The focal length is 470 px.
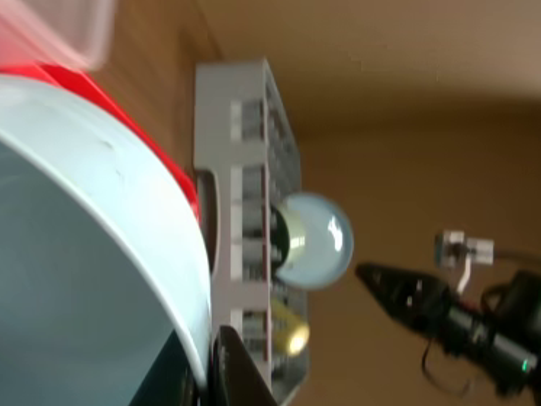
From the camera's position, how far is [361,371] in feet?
3.593

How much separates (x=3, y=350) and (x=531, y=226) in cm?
109.0

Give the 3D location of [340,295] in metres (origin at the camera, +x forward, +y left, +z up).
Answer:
(1.128, -0.156, -0.212)

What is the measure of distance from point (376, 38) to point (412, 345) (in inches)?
26.32

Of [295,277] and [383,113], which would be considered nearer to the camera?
[295,277]

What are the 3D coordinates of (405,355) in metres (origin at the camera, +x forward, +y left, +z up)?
(1.089, -0.290, -0.334)

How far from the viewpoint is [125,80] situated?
0.443m

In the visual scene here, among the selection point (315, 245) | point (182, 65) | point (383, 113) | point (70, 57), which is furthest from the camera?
point (383, 113)

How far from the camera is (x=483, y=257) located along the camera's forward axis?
1.921 feet

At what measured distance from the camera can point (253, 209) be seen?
61.8 centimetres

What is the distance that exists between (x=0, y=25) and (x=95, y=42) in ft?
0.138

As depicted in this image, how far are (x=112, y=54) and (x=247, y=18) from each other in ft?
1.186

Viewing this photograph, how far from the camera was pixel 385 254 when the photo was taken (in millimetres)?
1071

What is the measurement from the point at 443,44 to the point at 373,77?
5.30 inches

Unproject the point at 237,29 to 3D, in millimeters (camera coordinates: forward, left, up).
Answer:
(753, 55, 282)

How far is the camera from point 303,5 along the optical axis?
703mm

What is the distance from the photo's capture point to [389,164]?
1.110 m

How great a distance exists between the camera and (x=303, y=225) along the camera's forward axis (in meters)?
0.785

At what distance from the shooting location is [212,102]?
2.134 feet

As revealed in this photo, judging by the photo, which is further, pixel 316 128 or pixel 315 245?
pixel 316 128

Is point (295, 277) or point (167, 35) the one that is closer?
point (167, 35)

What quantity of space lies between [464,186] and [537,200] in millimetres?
137

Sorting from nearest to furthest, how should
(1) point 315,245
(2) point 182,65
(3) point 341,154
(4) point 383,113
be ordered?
(2) point 182,65 < (1) point 315,245 < (4) point 383,113 < (3) point 341,154
